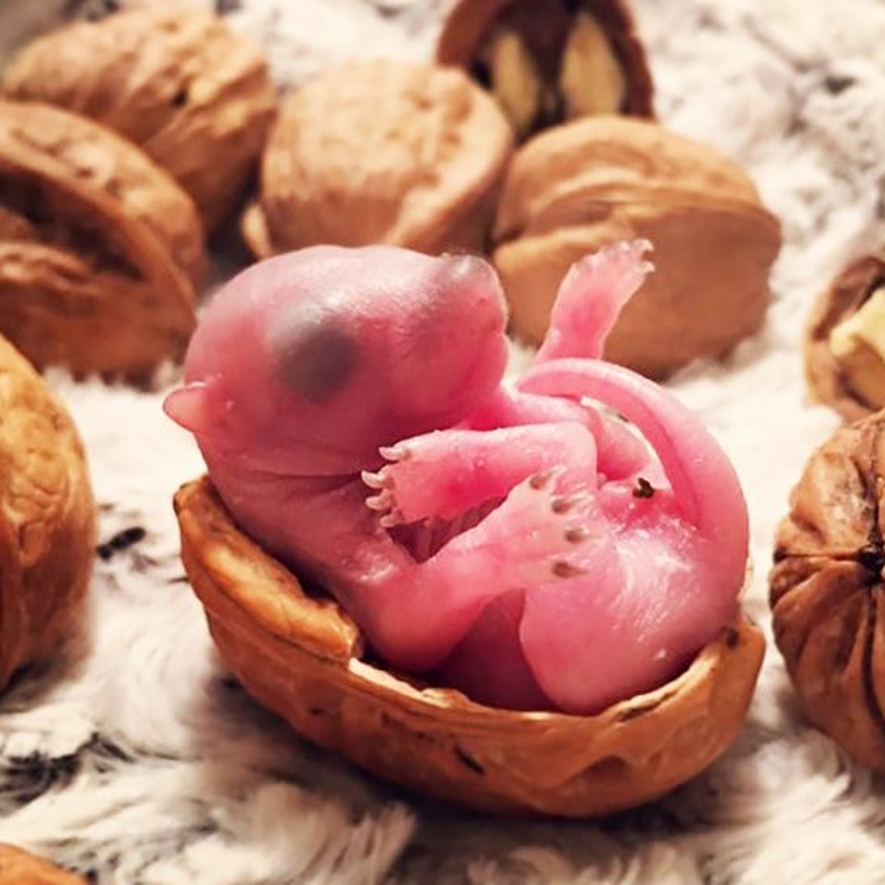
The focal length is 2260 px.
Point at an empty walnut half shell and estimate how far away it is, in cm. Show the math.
Position in the image: (446, 721)
Opposite edges: (209, 621), (702, 768)
Apparent size = sqrt((702 - 209)^2 + (768 - 621)^2) = 514 px
Actual size ≈ 3.6 cm
Distance = focal length * actual size / apparent size = 2260 * 3.6 / 514 = 15.8 cm
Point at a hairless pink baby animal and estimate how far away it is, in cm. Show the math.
Position in the image: (470, 470)
Opposite edges: (209, 313), (721, 626)
Apparent size = sqrt((721 - 209)^2 + (626 - 313)^2) = 600 px
Actual size ≈ 4.2 cm
Distance = focal length * actual size / apparent size = 2260 * 4.2 / 600 = 15.8 cm
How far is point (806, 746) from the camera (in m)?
0.17
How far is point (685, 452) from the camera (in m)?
0.16
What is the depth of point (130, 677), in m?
0.17
